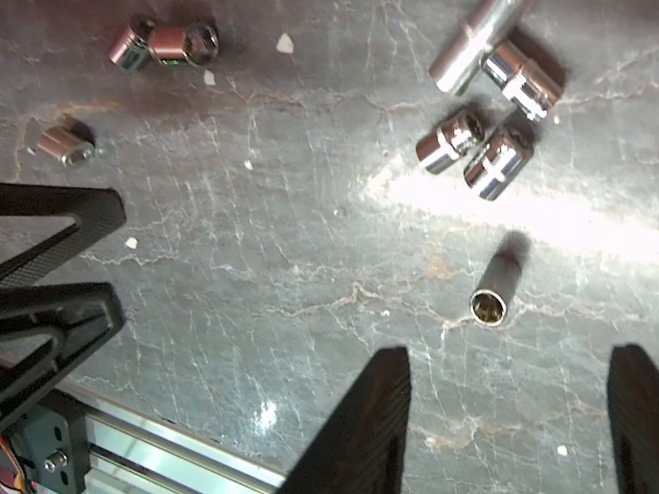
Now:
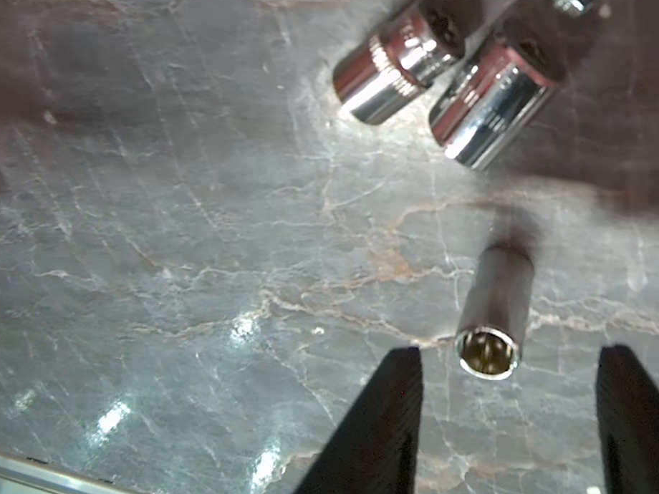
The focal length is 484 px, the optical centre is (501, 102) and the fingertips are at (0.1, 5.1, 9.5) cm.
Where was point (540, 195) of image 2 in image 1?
[524, 222]
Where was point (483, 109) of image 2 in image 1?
[493, 169]
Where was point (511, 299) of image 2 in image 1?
[506, 291]
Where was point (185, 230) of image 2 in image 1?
[313, 239]
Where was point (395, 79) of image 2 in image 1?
[448, 150]
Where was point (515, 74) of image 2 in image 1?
[509, 151]
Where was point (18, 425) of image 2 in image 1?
[164, 388]
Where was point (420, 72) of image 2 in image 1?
[460, 147]
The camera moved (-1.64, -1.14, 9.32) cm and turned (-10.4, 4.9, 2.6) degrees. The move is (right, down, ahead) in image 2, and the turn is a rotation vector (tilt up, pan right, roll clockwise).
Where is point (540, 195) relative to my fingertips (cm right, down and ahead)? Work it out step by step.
Match in image 1: (524, 222)
Lens distortion: small, but non-square pixels can throw off triangulation
Depth ≈ 11.9 cm
Right of the camera ≈ 1.0 cm
Down from the camera ≈ 2.1 cm
Offset = (right, down, depth) - fingertips = (1.0, 2.1, 11.9) - (0.1, 5.1, 9.5) = (0.9, -3.0, 2.4) cm
Would the fingertips close on that exact spot? no
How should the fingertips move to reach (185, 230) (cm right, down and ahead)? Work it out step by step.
Match in image 1: (313, 239)
Lens distortion: small
Without the rotation = (313, 239) rotated by (10.4, -4.9, -2.6) degrees = (276, 160)
Parallax in x = 276 - 185 = 91 px
Pixels from centre = 276 - 501 = -225 px
Depth = (focal length × move right - pixels from centre × move ahead) / parallax = (484 × (-1.64) - (-225) × 9.32) / 91 = (-793.76 - (-2097)) / 91 = 1303.24 / 91 = 14.3 cm
Right of the camera ≈ -9.3 cm
Down from the camera ≈ 3.6 cm
Offset = (right, down, depth) - fingertips = (-9.3, 3.6, 14.3) - (0.1, 5.1, 9.5) = (-9.4, -1.5, 4.8) cm
Would the fingertips close on that exact spot? no
